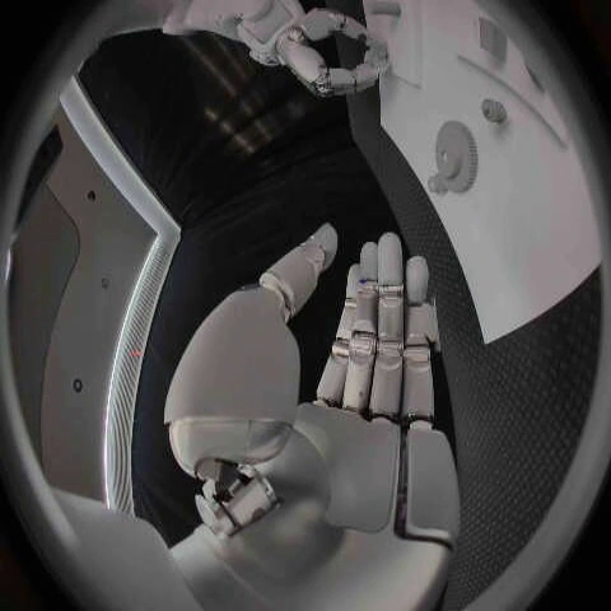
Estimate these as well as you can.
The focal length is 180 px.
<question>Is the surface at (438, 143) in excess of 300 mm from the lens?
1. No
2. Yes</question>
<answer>1</answer>
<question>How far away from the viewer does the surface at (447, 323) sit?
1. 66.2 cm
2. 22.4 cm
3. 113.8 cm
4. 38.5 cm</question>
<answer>2</answer>
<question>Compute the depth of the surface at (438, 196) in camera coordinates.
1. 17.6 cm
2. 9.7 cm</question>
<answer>1</answer>
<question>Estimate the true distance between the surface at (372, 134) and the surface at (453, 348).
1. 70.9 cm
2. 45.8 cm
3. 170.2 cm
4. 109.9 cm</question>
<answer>2</answer>
